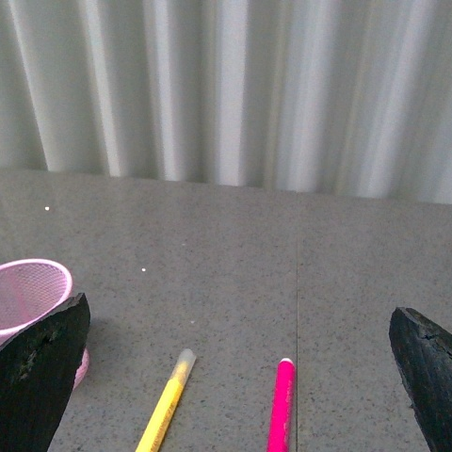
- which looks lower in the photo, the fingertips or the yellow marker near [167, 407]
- The yellow marker near [167, 407] is lower in the photo.
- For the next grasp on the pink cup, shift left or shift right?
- Confirmed: left.
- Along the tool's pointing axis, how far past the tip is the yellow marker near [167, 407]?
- 117 mm from the fingertips.
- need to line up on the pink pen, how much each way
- Move 61 mm to the right and 210 mm down.
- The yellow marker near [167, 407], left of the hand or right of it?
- Going by the photo, left.
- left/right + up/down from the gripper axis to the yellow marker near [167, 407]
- The alignment correction needed for the yellow marker near [167, 407] in the tool frame is 43 mm to the left and 210 mm down.
